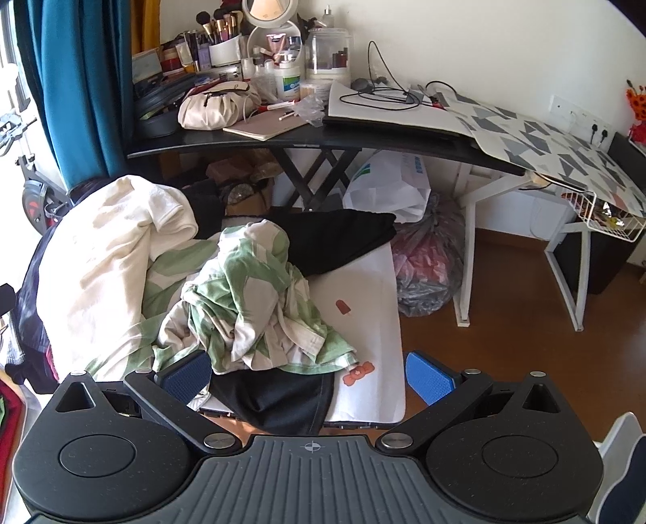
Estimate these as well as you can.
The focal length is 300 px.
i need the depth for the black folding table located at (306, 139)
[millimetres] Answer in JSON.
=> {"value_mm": 668}
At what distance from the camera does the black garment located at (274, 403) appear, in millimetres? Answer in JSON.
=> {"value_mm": 475}
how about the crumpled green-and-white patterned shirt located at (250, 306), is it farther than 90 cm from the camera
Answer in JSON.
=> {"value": false}
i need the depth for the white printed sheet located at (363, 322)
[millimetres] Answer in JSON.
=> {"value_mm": 585}
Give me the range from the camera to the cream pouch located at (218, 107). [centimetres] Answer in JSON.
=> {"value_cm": 67.9}
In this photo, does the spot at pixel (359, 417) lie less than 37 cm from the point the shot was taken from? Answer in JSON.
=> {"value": false}
